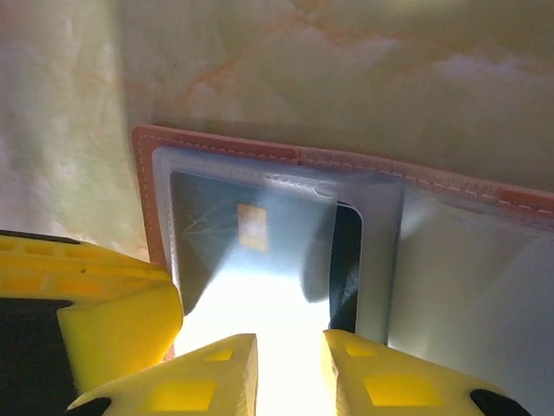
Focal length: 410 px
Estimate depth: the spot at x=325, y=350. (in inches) 3.4 inches
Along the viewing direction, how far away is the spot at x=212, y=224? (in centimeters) 11.3 centimeters
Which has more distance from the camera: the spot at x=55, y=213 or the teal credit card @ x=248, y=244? the spot at x=55, y=213
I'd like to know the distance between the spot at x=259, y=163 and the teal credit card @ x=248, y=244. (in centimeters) 2.3 centimeters
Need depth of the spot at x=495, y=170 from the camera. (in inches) 3.0 inches
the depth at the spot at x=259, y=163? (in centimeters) 10.1 centimeters
